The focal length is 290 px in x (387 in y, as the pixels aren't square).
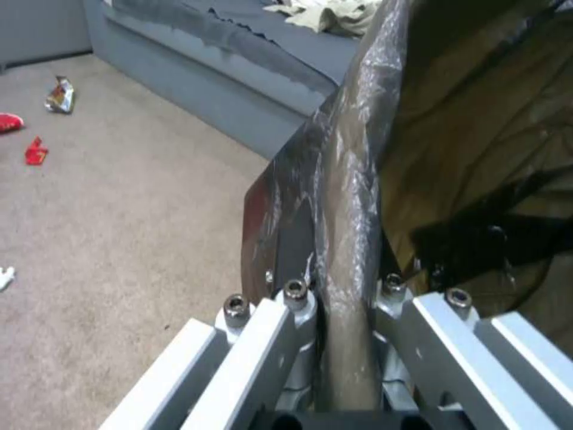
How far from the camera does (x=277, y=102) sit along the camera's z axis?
34.53 inches

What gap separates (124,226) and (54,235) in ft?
0.494

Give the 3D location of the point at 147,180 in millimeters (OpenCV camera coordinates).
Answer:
(-411, -90, 866)

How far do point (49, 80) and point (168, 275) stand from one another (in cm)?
108.9

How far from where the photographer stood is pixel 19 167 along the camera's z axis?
838 millimetres

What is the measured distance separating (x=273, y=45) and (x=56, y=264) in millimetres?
661

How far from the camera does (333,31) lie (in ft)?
3.193

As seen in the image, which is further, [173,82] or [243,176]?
[173,82]

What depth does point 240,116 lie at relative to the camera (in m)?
1.001

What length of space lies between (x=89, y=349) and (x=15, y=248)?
0.311 metres

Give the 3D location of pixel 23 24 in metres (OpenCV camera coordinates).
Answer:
(-1.148, -0.645, 1.266)

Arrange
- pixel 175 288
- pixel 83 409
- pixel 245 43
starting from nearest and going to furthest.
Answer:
pixel 83 409
pixel 175 288
pixel 245 43

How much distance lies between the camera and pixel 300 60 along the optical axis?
2.521ft

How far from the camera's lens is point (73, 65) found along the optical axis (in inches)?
53.48

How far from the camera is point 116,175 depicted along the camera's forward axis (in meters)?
0.862

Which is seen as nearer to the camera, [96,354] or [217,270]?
[96,354]

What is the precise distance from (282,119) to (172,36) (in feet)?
1.589

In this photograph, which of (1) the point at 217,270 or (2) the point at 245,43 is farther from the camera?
(2) the point at 245,43

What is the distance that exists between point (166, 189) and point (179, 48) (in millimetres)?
427

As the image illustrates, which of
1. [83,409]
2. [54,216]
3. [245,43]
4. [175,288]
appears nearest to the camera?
[83,409]

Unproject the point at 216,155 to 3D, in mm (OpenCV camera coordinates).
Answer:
(-236, -164, 991)

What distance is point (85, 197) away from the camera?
78.4 centimetres

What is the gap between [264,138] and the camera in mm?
969
